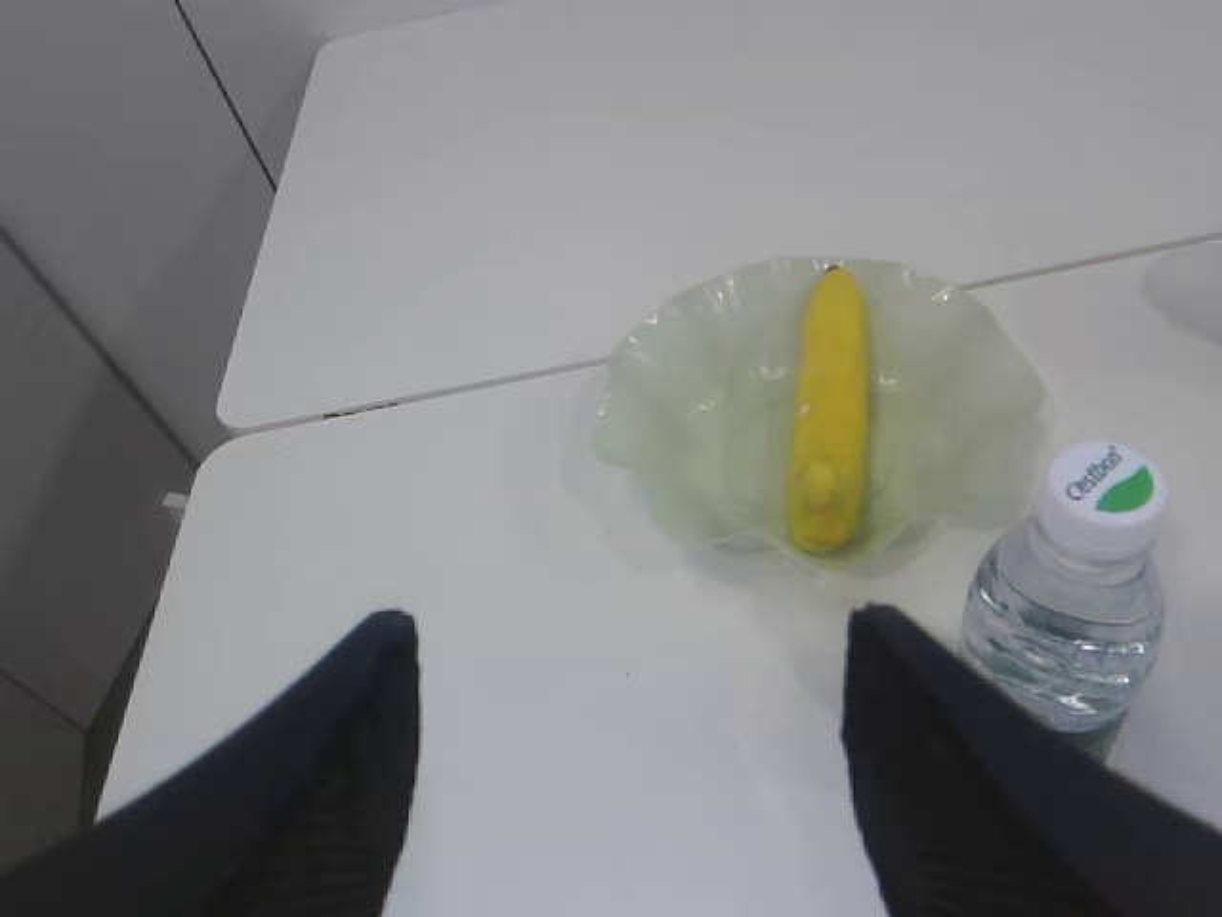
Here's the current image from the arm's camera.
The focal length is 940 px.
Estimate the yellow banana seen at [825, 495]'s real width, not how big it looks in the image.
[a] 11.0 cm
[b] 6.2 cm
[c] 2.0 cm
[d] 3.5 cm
[d] 3.5 cm
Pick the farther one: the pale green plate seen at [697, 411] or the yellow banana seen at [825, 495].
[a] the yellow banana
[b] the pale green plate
[b] the pale green plate
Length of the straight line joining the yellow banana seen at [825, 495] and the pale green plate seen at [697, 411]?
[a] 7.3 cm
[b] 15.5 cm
[b] 15.5 cm
